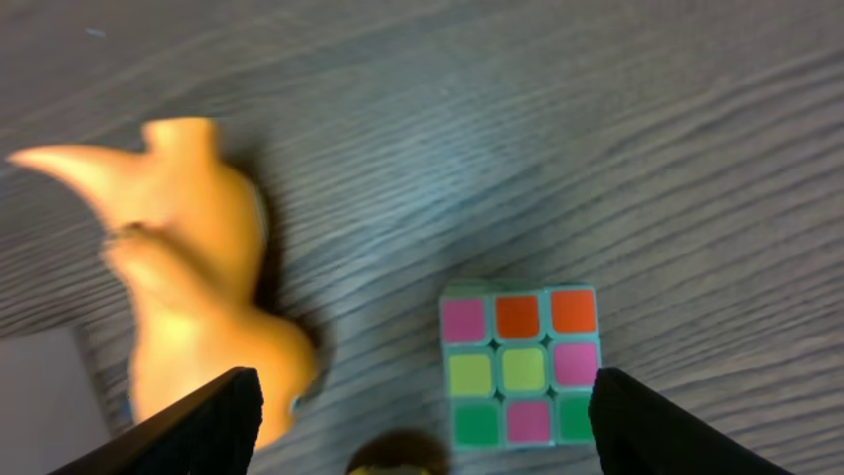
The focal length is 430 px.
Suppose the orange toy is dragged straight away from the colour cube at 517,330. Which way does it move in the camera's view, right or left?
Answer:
Left
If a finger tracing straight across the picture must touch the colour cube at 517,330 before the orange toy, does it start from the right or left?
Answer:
Right
